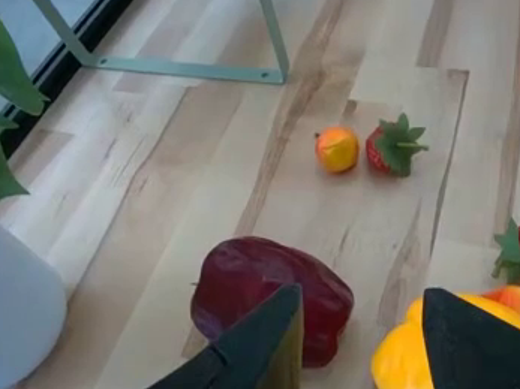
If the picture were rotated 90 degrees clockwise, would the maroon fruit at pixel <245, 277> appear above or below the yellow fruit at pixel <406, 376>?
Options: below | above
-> above
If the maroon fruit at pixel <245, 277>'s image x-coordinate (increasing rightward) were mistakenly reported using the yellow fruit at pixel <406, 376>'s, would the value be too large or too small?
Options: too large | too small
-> too large
